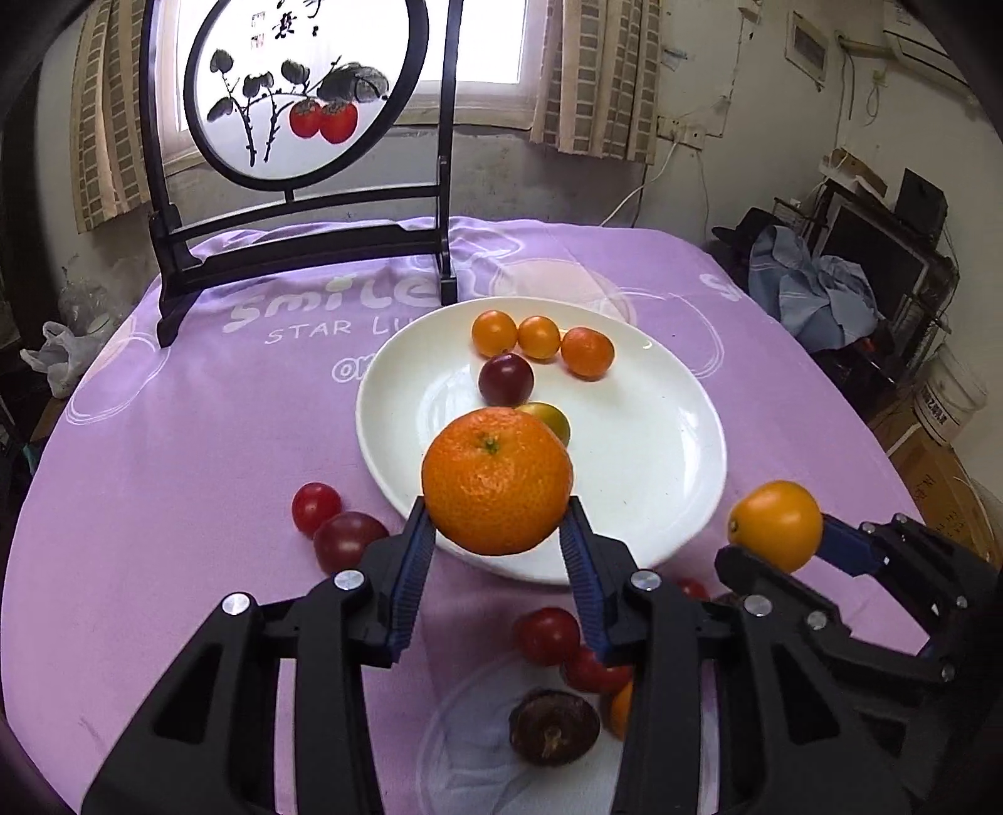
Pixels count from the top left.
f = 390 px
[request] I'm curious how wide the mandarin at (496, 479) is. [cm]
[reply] Approximately 4.4cm
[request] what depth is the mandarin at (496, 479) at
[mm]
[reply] Approximately 100mm
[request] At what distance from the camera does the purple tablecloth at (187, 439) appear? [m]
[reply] Approximately 0.232m
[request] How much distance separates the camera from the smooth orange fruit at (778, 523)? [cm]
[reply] Approximately 10.2cm
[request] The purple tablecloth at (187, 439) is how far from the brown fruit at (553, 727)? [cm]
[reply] Approximately 31.1cm
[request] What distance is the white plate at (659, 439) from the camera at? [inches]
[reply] Approximately 10.7in
